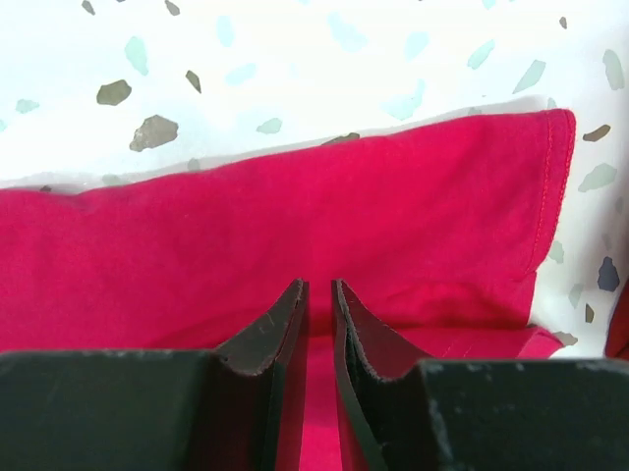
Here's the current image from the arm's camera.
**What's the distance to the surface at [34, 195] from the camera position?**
Somewhere near 14.9 cm.

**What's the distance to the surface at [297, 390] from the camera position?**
Somewhere near 9.9 cm.

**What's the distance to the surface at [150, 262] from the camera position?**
Somewhere near 16.5 cm.

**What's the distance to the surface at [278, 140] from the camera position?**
Somewhere near 16.5 cm.

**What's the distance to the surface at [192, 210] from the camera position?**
Somewhere near 16.0 cm.

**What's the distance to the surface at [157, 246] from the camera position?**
Somewhere near 16.4 cm.

